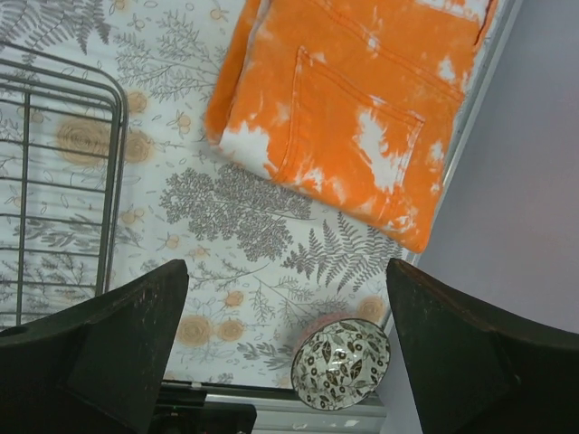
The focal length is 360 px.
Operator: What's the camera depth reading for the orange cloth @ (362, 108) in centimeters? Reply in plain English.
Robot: Depth: 33.0 cm.
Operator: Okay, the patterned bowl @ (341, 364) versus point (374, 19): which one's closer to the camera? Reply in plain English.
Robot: Point (374, 19) is nearer the lens.
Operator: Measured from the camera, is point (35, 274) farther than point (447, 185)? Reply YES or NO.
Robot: NO
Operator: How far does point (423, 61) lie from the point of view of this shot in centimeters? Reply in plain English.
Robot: 33.2 cm or so.
